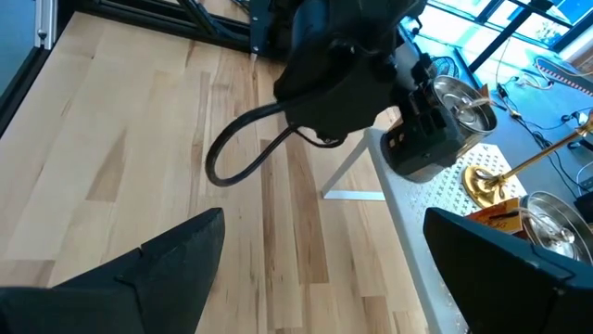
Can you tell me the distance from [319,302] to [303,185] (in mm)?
173

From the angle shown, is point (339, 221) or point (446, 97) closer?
point (446, 97)

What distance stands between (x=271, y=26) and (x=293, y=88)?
49.4cm

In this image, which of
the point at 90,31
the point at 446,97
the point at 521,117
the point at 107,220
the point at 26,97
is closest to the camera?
the point at 446,97

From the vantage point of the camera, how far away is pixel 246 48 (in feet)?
1.970

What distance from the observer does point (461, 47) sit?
3.344 m

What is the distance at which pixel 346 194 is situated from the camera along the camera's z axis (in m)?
0.493

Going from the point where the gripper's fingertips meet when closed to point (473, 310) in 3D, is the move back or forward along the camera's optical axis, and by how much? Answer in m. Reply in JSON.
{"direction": "back", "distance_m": 0.027}

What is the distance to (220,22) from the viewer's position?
60.5cm

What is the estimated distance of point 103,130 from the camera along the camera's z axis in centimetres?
40.4

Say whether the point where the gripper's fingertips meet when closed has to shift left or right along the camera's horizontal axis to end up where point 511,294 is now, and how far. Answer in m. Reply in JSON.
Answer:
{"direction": "right", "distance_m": 0.039}

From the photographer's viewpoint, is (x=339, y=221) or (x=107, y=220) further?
(x=339, y=221)

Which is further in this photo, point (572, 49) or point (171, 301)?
point (572, 49)

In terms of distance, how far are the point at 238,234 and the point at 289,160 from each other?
0.153m

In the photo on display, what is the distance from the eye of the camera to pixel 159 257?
67 millimetres

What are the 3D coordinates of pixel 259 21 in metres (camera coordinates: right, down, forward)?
(-0.090, -0.307, 0.633)

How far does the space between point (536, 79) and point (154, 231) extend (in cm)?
467.5

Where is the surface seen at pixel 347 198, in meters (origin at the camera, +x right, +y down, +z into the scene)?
(0.074, 0.051, 0.489)

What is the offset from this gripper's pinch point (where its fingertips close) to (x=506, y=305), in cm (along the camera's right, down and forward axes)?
(3.8, 1.5, -3.8)

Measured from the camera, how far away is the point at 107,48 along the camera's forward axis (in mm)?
484

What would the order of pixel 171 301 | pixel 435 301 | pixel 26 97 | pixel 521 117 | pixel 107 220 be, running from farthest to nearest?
pixel 521 117 → pixel 26 97 → pixel 107 220 → pixel 435 301 → pixel 171 301

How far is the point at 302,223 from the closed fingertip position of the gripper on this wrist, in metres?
0.332

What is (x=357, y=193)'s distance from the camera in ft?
1.645

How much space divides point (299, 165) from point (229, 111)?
0.149 m

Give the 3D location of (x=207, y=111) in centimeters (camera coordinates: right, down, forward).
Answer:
(-15.5, -8.9, 48.6)

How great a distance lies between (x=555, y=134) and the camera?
9.733 feet

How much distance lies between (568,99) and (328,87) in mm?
4859
